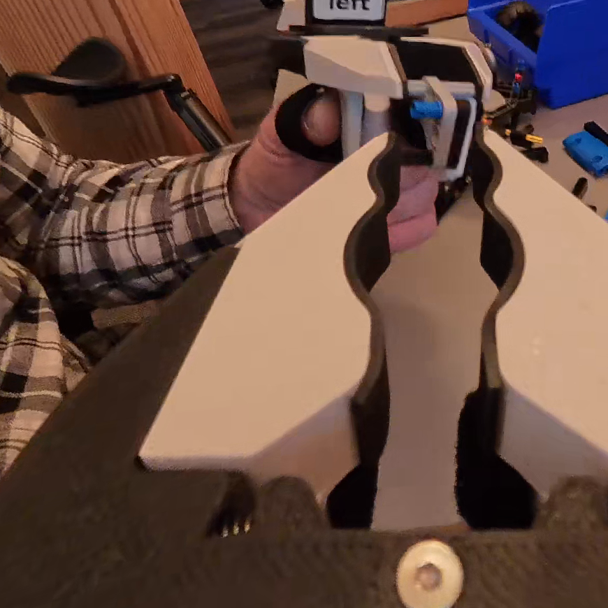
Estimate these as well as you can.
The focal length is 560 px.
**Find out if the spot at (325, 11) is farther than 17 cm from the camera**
Yes.

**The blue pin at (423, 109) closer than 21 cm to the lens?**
Yes.

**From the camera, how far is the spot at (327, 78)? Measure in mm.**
195

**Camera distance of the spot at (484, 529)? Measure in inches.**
10

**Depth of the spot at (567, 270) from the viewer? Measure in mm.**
82

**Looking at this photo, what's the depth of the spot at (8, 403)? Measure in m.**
0.33

